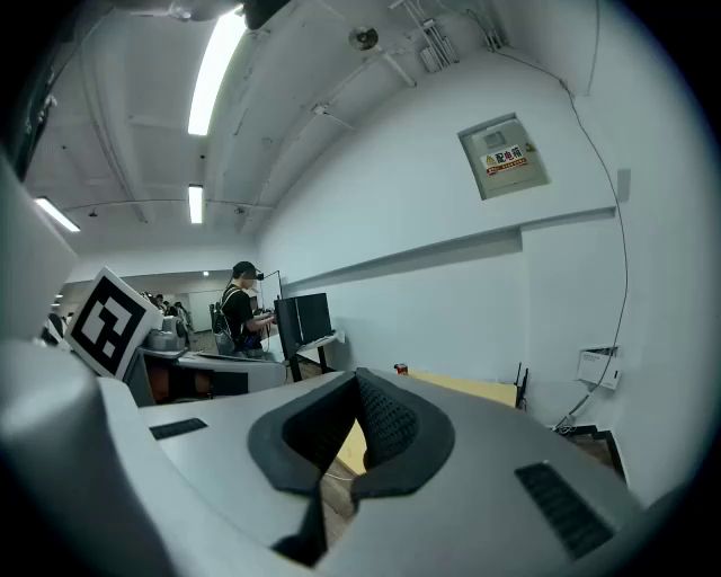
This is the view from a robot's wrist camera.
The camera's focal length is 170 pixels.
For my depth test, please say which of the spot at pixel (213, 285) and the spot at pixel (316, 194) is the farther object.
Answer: The spot at pixel (213, 285).
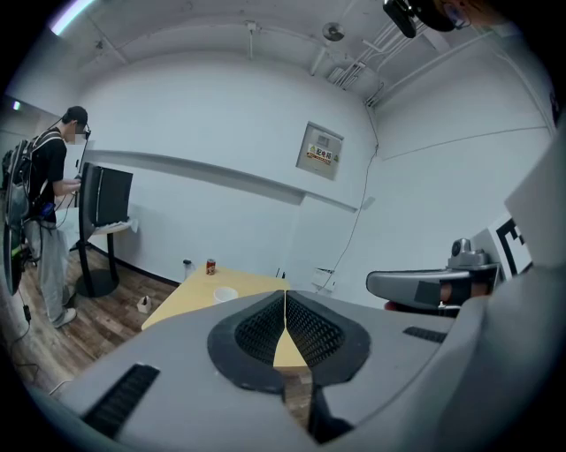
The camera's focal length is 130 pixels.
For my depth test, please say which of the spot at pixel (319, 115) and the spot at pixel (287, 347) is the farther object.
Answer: The spot at pixel (319, 115).
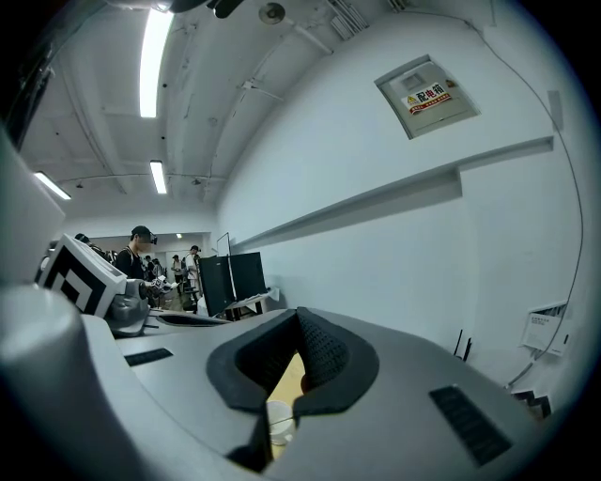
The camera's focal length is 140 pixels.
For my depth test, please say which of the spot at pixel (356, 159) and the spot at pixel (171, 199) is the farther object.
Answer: The spot at pixel (171, 199).
